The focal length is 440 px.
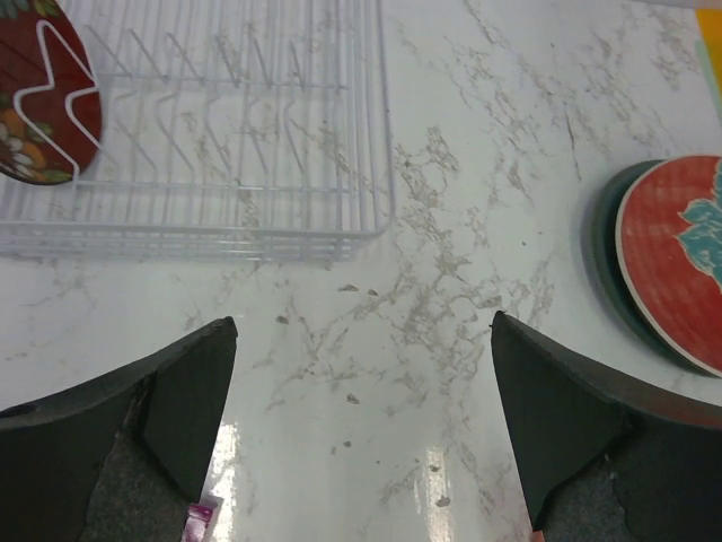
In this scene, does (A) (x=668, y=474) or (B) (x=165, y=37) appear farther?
(B) (x=165, y=37)

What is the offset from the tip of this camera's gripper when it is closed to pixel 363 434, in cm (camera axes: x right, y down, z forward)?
(-0.1, 10.8, 19.5)

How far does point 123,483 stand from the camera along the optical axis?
0.08m

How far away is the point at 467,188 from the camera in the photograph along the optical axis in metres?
0.43

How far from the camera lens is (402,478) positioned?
33.9cm

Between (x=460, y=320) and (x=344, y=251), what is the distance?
11.8cm

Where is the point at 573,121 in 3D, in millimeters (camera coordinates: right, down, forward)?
(225, -164, 478)

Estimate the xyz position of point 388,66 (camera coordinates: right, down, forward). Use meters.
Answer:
(0.022, -0.217, 0.464)

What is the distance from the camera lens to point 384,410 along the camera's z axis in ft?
1.16

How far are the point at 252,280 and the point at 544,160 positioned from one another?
31.6 centimetres

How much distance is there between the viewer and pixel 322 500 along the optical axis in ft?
1.07

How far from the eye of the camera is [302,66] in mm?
447

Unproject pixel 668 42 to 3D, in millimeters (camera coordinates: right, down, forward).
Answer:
(373, -285, 542)

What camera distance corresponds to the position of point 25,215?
1.169 feet

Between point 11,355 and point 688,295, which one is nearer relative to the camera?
point 11,355

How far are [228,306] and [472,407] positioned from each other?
21.6cm

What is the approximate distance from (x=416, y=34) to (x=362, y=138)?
153 millimetres

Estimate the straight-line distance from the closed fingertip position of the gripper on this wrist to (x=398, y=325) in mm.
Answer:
230

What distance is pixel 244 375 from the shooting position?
0.34 m

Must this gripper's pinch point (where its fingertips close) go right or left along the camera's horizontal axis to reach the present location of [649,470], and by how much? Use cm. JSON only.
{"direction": "right", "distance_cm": 4.4}

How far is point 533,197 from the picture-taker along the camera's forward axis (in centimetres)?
43.9

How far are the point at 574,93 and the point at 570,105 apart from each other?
20 millimetres

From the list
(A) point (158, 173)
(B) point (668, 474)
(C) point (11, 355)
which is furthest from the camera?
(A) point (158, 173)

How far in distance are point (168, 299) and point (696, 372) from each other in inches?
18.54

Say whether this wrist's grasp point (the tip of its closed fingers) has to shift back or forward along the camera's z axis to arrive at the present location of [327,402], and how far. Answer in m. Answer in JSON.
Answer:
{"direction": "forward", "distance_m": 0.199}

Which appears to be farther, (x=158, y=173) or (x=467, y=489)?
(x=158, y=173)

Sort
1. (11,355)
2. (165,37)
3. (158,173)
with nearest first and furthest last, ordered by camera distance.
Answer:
(11,355) < (158,173) < (165,37)
